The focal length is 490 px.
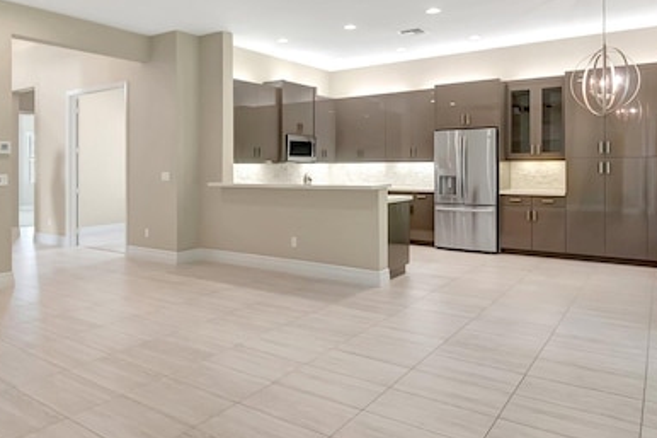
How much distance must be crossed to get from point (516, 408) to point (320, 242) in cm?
325

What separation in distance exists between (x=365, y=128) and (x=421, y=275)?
3.29 m

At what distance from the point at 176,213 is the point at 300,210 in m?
1.75

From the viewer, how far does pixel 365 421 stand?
2.52 metres

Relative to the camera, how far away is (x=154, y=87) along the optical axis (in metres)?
6.43

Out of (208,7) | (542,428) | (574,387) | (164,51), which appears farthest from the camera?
(164,51)

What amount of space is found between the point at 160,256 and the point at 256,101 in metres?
2.50

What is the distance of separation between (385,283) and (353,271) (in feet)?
1.24

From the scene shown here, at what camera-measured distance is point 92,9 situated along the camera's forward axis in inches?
205

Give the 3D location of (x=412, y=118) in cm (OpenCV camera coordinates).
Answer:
(134, -162, 760)

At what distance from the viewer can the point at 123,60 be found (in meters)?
6.61

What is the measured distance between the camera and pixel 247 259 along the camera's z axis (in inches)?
247

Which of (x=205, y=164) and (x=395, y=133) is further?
(x=395, y=133)

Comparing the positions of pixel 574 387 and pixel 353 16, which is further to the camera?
pixel 353 16

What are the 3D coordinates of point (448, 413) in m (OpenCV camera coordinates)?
(0.61, 0.97, 2.60)

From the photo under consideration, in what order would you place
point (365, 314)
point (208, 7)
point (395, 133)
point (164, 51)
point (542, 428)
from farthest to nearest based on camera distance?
point (395, 133) > point (164, 51) > point (208, 7) > point (365, 314) > point (542, 428)

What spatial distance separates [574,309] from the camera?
4.34m

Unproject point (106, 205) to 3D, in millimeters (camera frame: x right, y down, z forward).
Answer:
(-4081, -283, 8947)

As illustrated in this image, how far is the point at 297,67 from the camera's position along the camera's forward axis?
8.04 meters

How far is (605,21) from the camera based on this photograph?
19.1ft

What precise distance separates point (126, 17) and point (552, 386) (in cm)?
565

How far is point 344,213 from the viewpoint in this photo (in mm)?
5408

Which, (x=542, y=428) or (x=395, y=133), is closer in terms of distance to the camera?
(x=542, y=428)
